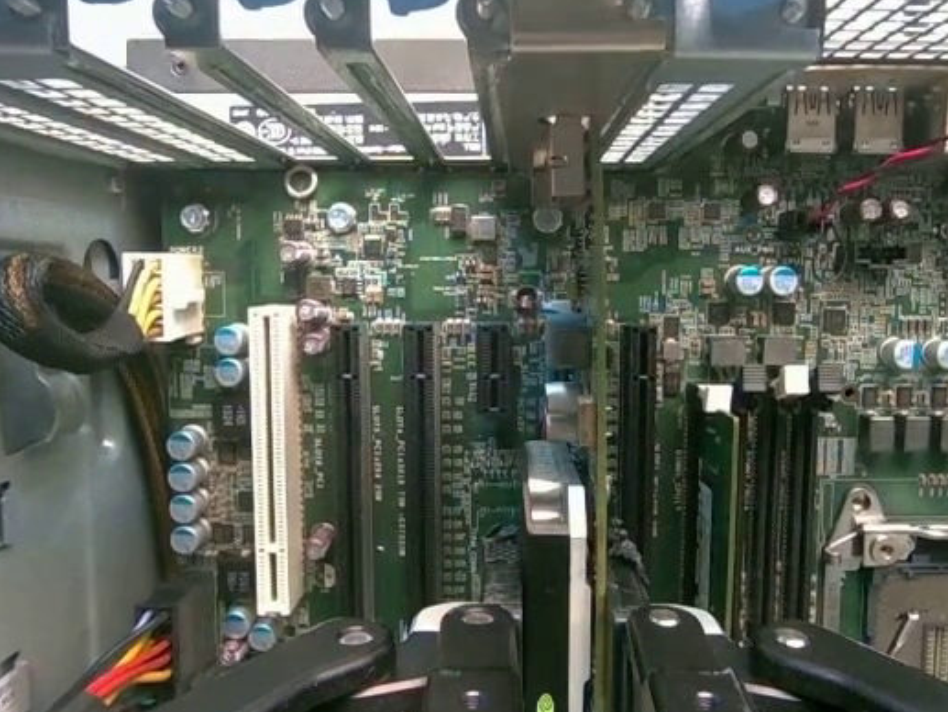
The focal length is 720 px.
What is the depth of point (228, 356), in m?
0.204
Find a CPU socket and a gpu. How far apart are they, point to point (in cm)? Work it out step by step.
CPU socket: pixel (936, 595), depth ≈ 21.3 cm
Gpu: pixel (556, 586), depth ≈ 12.8 cm
Gap in the image plane ≈ 12.2 cm
Depth gap = 21.3 - 12.8 = 8.5 cm
Straight-line distance = sqrt(gap in the image plane^2 + depth gap^2) = sqrt(12.2^2 + 8.5^2) = 14.9 cm
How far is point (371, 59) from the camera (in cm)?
10.2
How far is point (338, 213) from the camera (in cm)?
20.5
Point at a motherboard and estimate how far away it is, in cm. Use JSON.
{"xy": [431, 255], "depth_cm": 20.6}
